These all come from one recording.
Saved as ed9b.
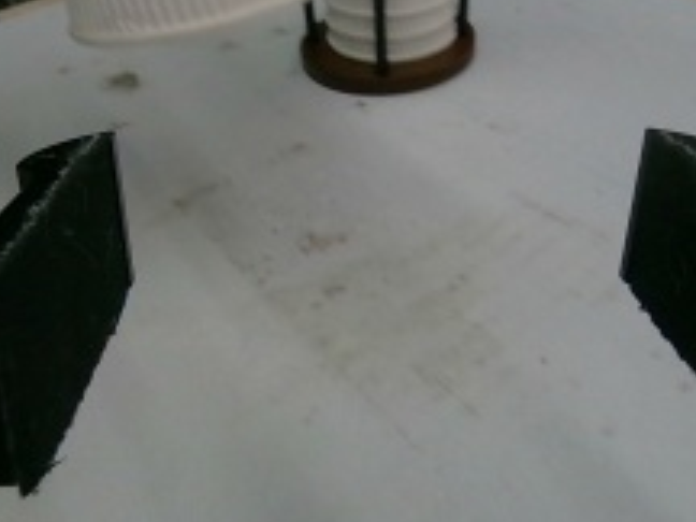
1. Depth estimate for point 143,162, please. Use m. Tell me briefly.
0.356 m, roughly.
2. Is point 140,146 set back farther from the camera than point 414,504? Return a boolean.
true
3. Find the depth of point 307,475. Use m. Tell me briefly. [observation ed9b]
I'd say 0.219 m.
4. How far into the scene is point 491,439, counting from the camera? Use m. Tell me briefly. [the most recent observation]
Somewhere near 0.224 m.
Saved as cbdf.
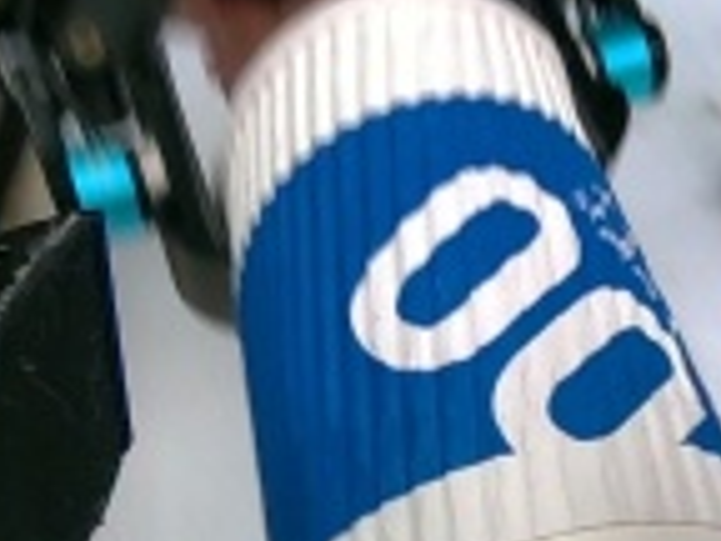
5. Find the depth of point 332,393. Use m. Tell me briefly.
The depth is 0.117 m.
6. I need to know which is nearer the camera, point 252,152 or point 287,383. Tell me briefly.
Point 287,383, by the look of it.
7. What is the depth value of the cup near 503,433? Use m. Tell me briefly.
Depth: 0.105 m.
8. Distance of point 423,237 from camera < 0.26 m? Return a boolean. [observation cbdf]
true
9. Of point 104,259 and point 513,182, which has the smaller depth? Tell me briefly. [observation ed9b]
point 104,259
